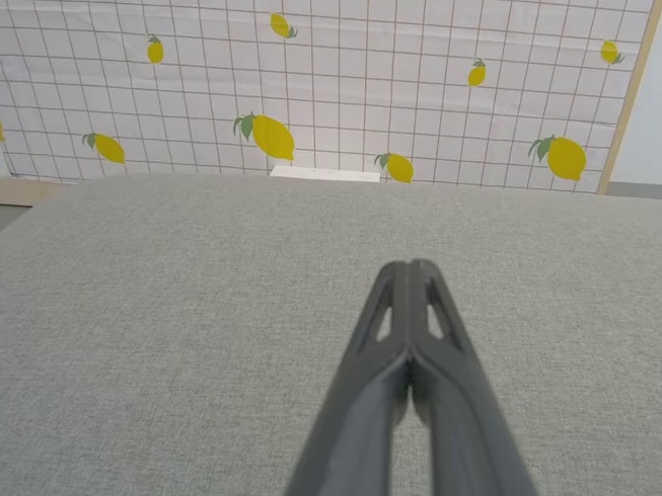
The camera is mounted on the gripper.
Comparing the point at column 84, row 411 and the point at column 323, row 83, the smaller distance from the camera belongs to the point at column 84, row 411.
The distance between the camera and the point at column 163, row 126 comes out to 39.7 inches.
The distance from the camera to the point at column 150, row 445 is 9.7 inches.
